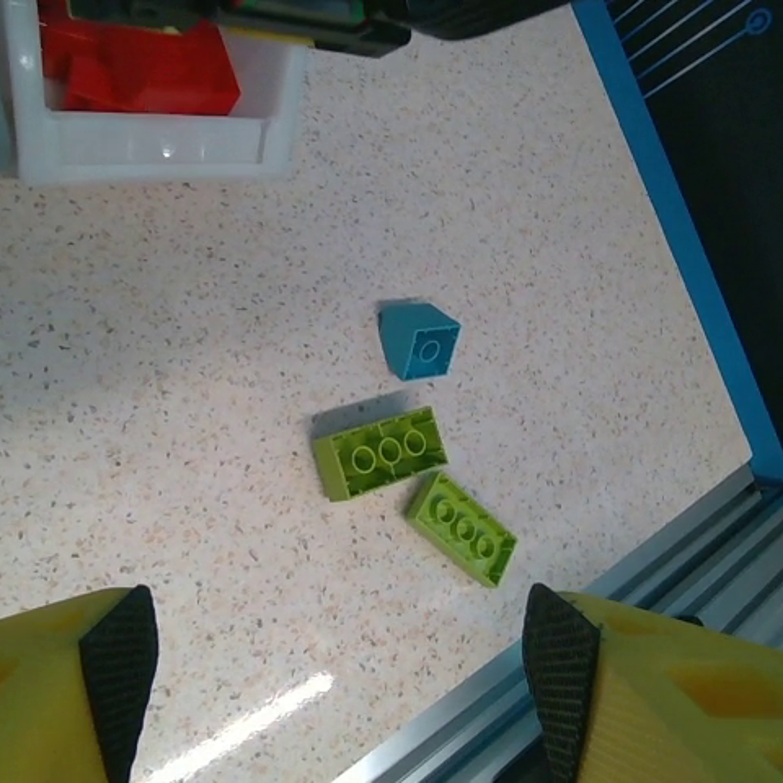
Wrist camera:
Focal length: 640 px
Find the white bin located at <62, 145> in the image. Is the smooth blue cube-shaped lego located at <418, 333> to the right or left of it?
right
right or left: where does the white bin located at <62, 145> have to go to get to the lime green lego located at <447, 514>?
right
Considering only the image's vertical axis, to reach the smooth blue cube-shaped lego located at <418, 333>, which way does the white bin located at <62, 145> need to move?
down
Considering only the image's vertical axis, to reach the lime green lego located at <447, 514>, which way does the white bin located at <62, 145> need to move?
down
